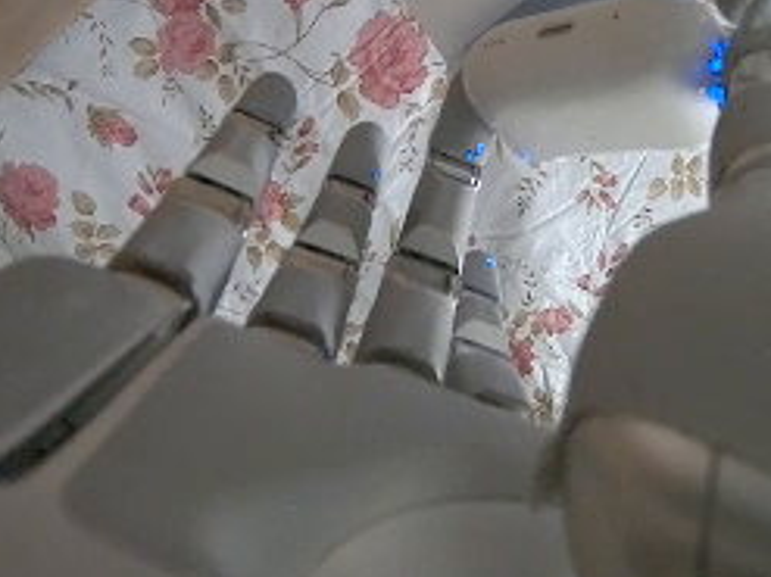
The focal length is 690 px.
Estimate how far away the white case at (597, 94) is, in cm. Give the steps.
Actual size ≈ 2.9 cm
Opposite edges: (590, 4), (602, 153)
Apparent size = √((602 - 590)² + (153 - 4)²) = 149 px
Depth = focal length · actual size / apparent size = 690 · 2.9 / 149 = 13.4 cm
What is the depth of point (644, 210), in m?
0.756
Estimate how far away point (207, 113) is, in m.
0.699
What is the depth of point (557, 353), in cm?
77.8
